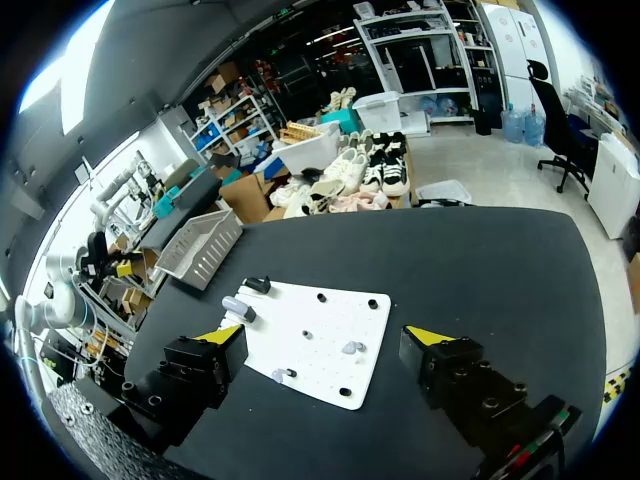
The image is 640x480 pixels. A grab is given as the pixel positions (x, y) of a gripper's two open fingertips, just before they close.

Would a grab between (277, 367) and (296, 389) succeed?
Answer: Yes

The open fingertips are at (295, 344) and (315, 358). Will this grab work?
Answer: No

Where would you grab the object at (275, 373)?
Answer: [[285, 392], [290, 361]]

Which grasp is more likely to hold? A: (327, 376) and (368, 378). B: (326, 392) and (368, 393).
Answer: B

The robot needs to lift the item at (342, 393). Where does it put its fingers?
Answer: [[345, 404], [347, 380]]

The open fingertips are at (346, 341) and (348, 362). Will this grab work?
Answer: Yes

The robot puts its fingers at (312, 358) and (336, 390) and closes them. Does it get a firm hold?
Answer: No

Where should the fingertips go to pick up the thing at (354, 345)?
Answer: [[347, 338], [363, 361]]

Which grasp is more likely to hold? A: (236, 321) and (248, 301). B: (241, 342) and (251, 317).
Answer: A

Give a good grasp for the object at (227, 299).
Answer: [[238, 323], [249, 301]]

